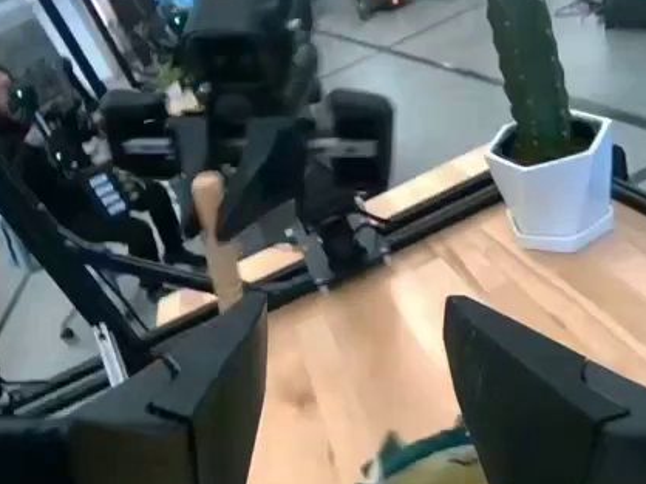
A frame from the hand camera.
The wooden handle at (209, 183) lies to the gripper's left.
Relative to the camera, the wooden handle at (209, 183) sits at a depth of 270 mm.
